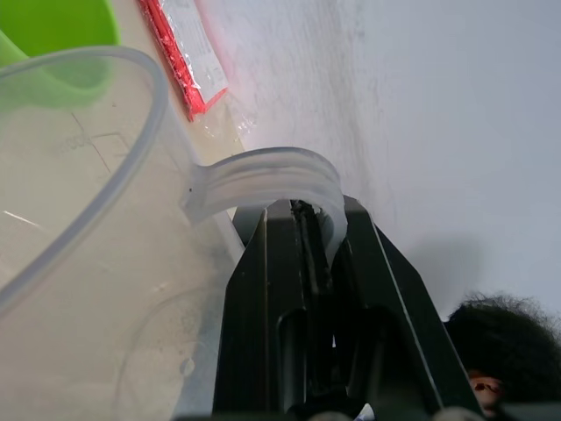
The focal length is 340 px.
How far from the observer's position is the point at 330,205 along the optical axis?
70 millimetres

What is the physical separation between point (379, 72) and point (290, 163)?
0.667 metres

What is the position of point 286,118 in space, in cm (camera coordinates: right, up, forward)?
(1.3, 18.7, 73.1)

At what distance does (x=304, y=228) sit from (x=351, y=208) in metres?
0.011

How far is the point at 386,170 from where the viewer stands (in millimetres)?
778

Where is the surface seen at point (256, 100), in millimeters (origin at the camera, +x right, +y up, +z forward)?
(-49, 220, 712)

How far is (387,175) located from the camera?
30.89 inches

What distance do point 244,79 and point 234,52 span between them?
5.4 cm

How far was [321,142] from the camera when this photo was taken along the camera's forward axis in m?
0.756

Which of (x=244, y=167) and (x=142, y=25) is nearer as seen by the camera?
(x=244, y=167)

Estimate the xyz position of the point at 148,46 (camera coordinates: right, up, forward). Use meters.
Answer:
(-0.162, 0.197, 0.422)

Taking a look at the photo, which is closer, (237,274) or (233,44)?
(237,274)

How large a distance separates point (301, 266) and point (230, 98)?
0.600 m

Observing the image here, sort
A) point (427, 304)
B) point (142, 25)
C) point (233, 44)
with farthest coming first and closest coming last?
point (233, 44) > point (142, 25) > point (427, 304)

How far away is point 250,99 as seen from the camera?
0.705 m

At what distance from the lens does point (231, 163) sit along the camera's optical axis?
0.239 ft

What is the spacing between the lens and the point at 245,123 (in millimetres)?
715

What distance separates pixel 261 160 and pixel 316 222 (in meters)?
0.017

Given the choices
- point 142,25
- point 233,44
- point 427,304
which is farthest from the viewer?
point 233,44

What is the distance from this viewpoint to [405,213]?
82.8cm

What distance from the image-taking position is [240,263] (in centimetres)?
6.4

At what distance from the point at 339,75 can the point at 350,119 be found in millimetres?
93

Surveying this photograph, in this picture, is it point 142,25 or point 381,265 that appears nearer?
point 381,265
